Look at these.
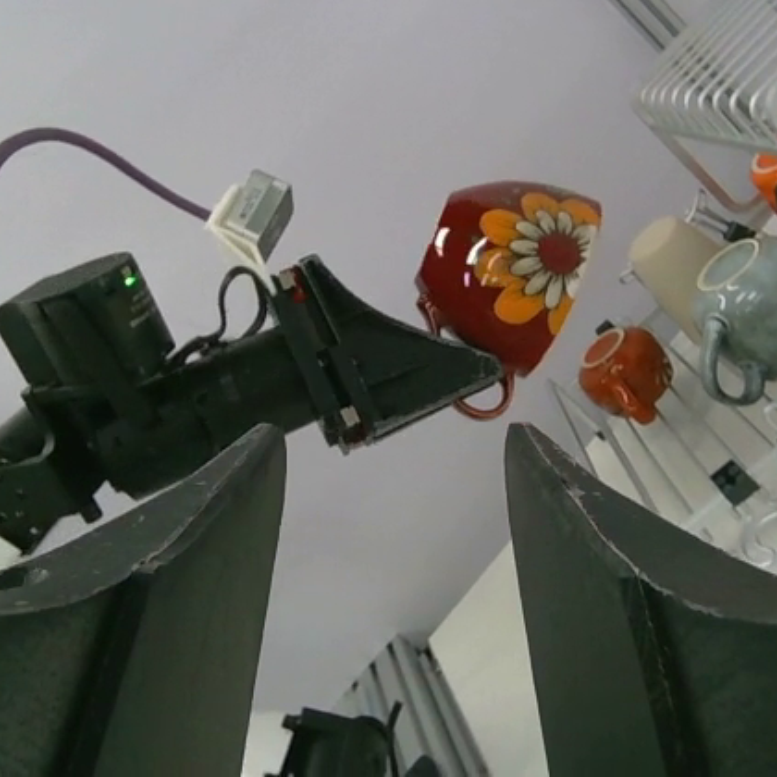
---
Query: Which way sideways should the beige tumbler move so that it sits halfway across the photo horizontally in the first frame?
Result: Left
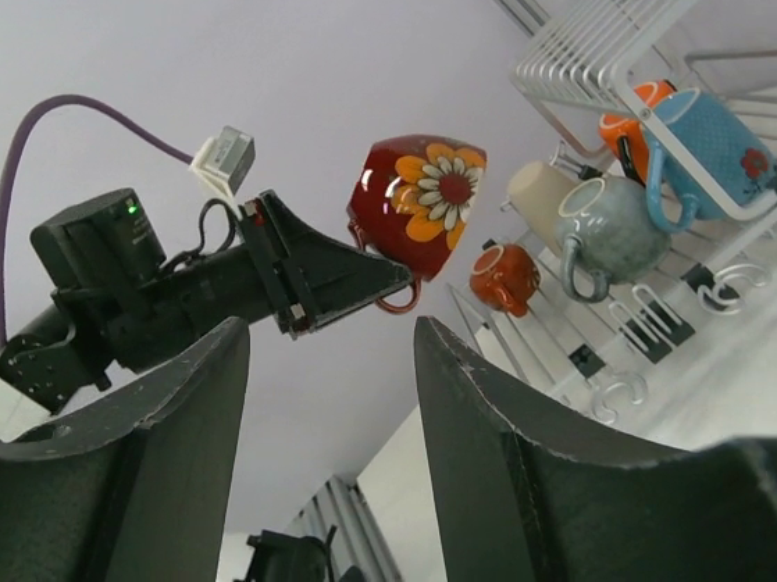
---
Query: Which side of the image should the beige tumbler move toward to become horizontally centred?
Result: Left
